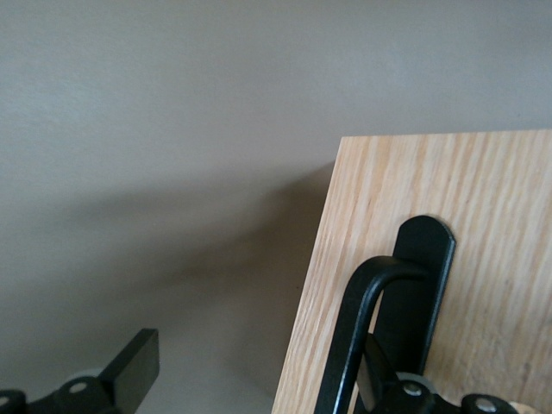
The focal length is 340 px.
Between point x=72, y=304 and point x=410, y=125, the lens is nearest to point x=72, y=304.
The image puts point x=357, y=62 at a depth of 41 cm.
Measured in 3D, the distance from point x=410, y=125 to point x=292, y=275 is 26 cm.
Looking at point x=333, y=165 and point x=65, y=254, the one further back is point x=333, y=165.
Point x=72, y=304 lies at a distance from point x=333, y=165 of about 32 cm.
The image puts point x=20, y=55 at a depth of 27 cm.
